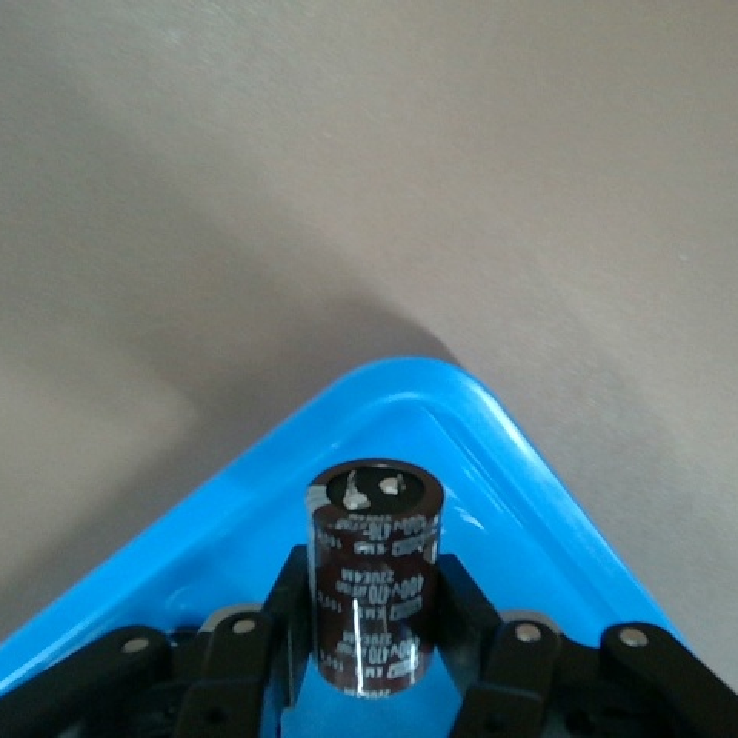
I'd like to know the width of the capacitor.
About 2.7 centimeters.
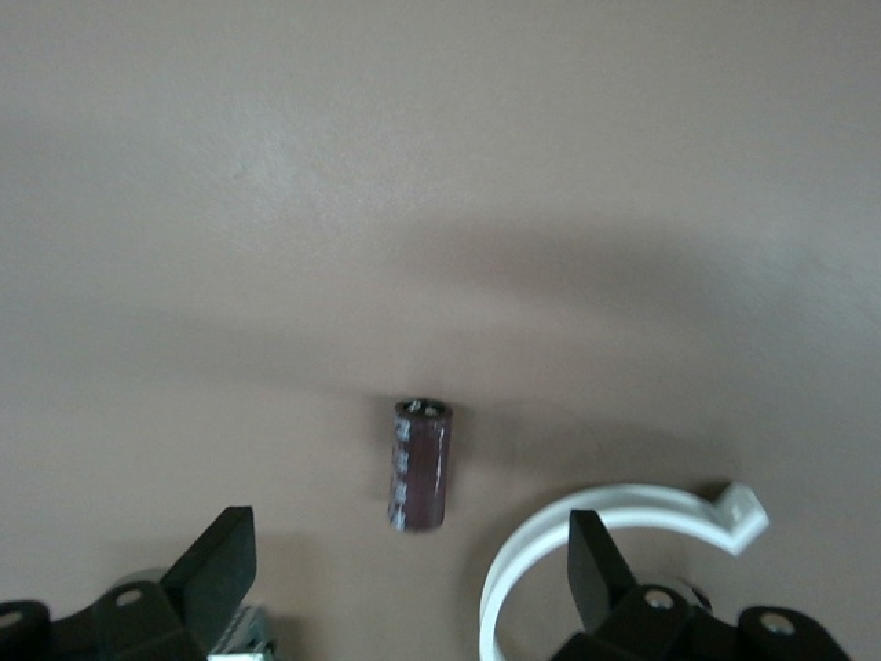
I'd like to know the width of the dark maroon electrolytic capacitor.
About 2.7 centimeters.
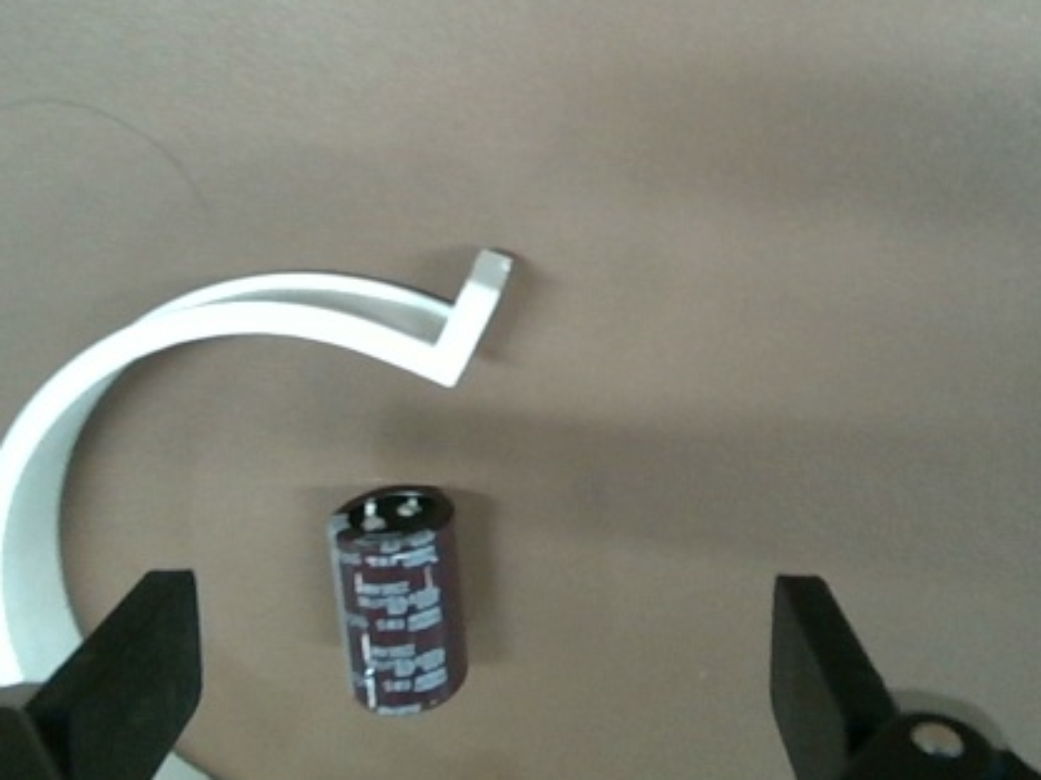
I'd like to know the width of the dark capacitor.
About 2.8 centimeters.
